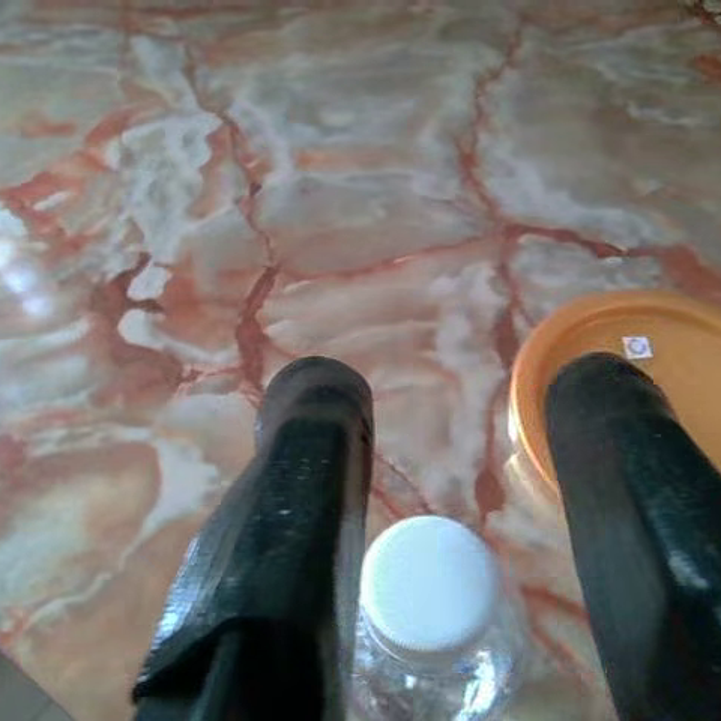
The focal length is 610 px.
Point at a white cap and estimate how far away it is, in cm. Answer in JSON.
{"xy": [431, 579], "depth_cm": 13.0}
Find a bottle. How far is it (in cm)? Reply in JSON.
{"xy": [440, 639], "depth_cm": 12.5}
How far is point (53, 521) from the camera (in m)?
0.276
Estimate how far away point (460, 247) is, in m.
0.390
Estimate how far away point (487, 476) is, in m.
0.295
